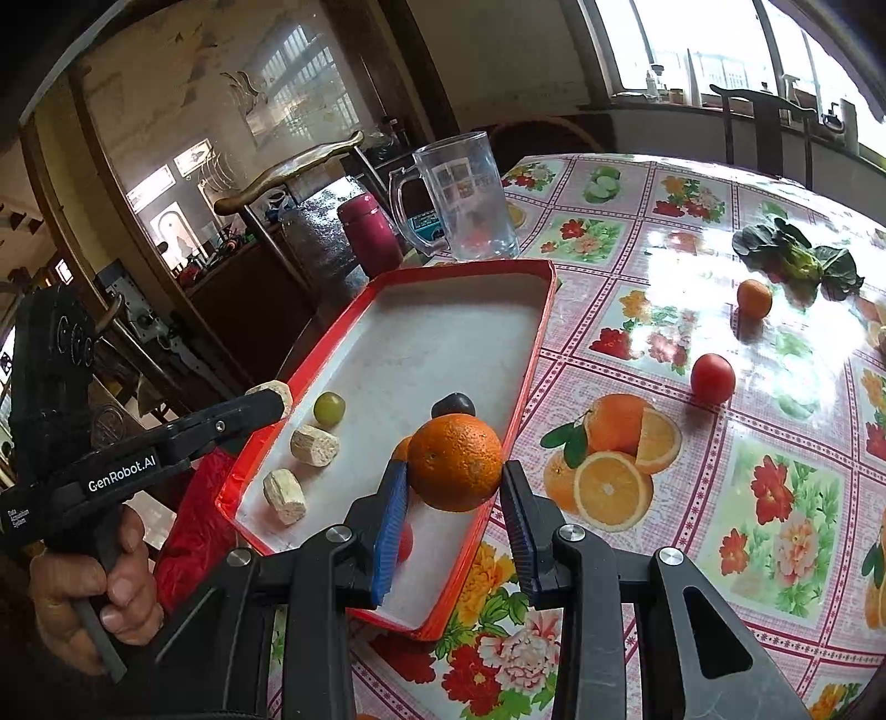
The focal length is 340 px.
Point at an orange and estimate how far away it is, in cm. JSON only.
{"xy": [457, 456], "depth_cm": 11.1}
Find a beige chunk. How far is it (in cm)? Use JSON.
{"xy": [312, 446], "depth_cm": 22.7}
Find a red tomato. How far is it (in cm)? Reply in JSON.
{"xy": [712, 381], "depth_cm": 16.4}
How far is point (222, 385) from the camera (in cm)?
105.1
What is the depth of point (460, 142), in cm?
26.4
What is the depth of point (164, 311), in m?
0.840
